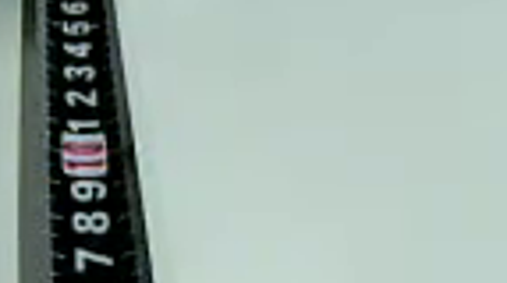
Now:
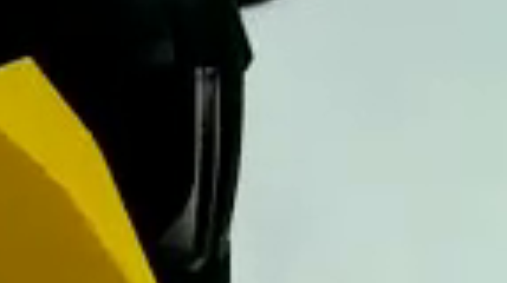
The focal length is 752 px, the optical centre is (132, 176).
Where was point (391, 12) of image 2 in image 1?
out of view
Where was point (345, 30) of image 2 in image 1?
out of view
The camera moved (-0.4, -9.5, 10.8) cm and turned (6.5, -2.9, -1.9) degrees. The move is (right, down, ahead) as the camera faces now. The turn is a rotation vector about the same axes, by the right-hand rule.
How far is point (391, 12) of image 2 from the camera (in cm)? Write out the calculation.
Same point in image 1: out of view, so can't triangulate
Depth by eye ~ 28.6 cm
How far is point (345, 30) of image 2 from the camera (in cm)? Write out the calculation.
Same point in image 1: out of view, so can't triangulate
Depth by eye ~ 27.3 cm
